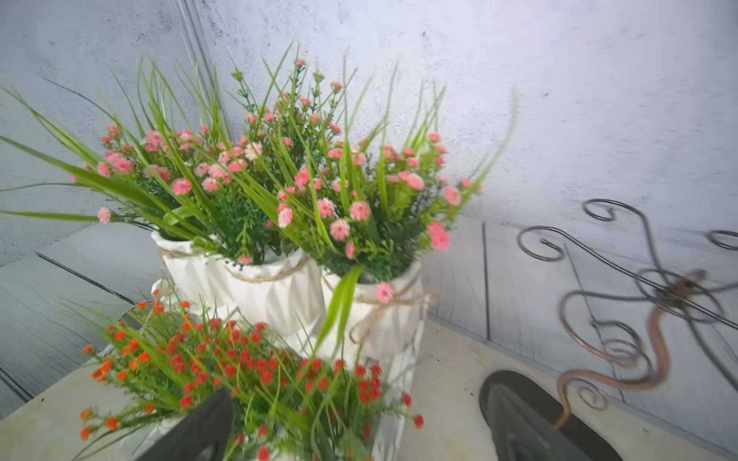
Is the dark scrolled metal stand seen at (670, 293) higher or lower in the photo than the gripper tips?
The dark scrolled metal stand seen at (670, 293) is higher in the photo.
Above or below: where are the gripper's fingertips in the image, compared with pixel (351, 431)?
The gripper's fingertips appear above pixel (351, 431) in the image.
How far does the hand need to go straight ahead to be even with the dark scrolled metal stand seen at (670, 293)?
127 mm or so.
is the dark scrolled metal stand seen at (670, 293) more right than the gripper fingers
Yes.
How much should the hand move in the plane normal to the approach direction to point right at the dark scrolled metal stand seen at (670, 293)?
Move the gripper 273 mm to the right and 53 mm down.
